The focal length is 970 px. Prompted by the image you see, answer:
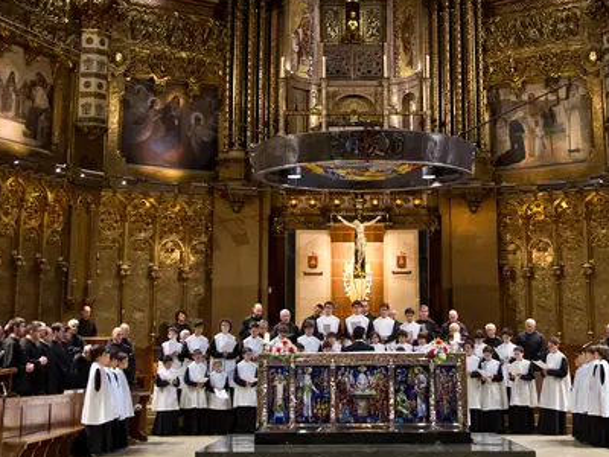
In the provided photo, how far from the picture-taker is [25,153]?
68.3 ft

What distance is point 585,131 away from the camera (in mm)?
22194

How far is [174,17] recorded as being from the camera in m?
23.4

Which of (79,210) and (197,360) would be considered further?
(79,210)

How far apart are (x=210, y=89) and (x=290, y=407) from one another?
12.1 m

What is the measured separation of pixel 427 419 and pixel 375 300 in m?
9.58

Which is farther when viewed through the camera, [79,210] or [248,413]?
[79,210]

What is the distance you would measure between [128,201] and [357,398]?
10.7m

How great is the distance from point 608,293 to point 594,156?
10.3 feet

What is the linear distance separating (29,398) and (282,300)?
1121 centimetres

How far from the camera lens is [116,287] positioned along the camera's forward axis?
22.3 metres

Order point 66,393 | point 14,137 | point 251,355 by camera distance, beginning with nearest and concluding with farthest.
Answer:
point 66,393 → point 251,355 → point 14,137

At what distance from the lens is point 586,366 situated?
14.6 m

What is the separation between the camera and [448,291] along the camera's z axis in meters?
22.5

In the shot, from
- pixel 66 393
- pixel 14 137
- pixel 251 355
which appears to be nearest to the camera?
pixel 66 393

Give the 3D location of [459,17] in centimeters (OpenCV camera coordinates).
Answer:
(374, -510, 2323)

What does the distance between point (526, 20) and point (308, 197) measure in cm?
672

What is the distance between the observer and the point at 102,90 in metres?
22.2

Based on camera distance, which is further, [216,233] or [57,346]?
[216,233]

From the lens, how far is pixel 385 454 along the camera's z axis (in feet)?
39.3

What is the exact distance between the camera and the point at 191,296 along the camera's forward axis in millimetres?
22834

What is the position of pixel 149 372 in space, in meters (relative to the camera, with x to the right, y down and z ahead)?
(-3.31, 3.09, 21.03)

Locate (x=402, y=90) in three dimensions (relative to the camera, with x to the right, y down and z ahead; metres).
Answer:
(2.45, -3.44, 24.04)
